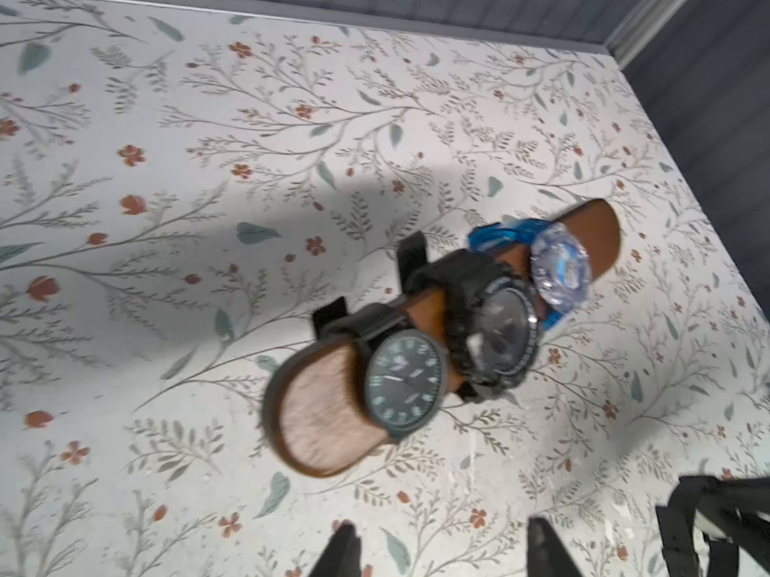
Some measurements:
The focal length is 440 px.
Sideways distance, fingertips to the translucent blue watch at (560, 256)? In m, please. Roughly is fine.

0.06 m to the right

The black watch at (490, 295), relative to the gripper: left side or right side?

right

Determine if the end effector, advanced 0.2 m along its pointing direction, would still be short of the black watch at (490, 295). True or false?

false

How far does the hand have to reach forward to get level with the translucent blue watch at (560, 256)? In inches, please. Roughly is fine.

about 6 in

